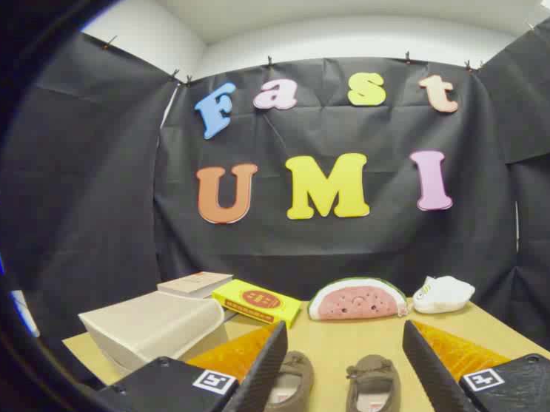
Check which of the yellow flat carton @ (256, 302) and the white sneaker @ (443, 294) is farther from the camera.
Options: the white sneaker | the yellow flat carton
the yellow flat carton
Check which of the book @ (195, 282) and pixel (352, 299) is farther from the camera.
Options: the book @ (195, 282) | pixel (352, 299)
the book @ (195, 282)
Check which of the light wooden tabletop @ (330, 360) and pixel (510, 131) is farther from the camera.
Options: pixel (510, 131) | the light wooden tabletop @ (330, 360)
pixel (510, 131)
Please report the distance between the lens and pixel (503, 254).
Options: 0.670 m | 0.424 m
0.670 m
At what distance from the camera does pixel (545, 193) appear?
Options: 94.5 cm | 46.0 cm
46.0 cm
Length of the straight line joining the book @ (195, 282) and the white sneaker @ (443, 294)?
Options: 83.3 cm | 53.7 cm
83.3 cm
